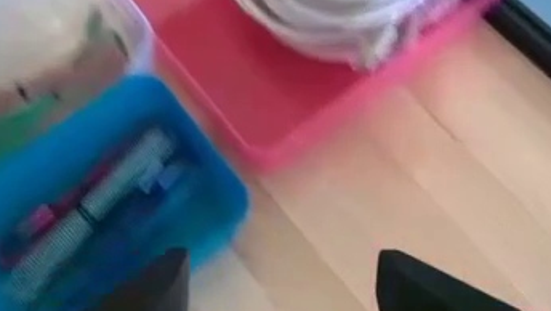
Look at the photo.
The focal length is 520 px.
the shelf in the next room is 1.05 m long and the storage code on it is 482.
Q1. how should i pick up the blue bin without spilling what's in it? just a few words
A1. grip the rim, keep it level

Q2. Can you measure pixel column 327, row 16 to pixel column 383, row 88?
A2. 8.7 centimeters.

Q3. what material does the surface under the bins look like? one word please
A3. wood

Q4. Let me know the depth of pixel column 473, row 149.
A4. 41.3 centimeters.

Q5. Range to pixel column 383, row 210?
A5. 39.2 centimeters.

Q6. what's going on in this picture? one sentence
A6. a blurry view from above of a blue bin with some small items in it, a pinkish-red tray holding a coiled white cable, and part of a clear container, with dark gripper fingers at the bottom edge.

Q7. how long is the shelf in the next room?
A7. the shelf in the next room is 1.05 m long.

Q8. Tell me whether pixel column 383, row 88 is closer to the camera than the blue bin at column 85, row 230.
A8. Nope.

